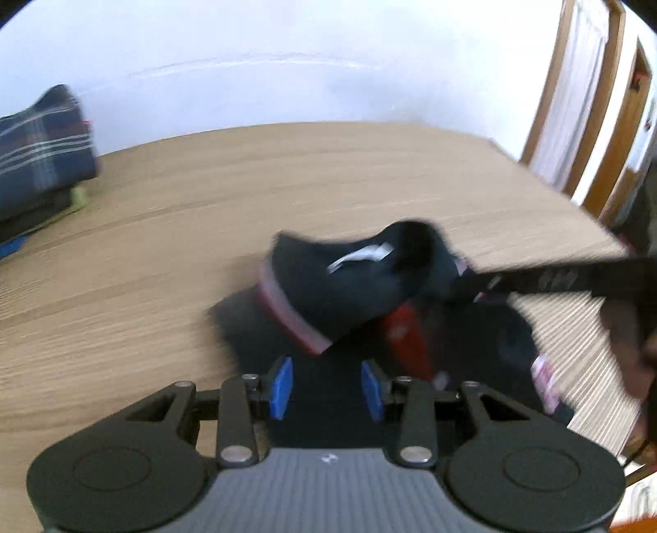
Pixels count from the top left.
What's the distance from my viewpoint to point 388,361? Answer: 21.7 cm.
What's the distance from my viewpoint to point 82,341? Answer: 22.2 cm.
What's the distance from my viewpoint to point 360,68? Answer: 61.7 cm.
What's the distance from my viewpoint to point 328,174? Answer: 46.7 cm.
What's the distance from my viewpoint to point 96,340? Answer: 22.6 cm.
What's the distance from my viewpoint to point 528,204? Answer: 50.0 cm.
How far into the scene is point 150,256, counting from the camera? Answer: 30.9 cm.
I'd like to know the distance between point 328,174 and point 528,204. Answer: 39.9 cm.
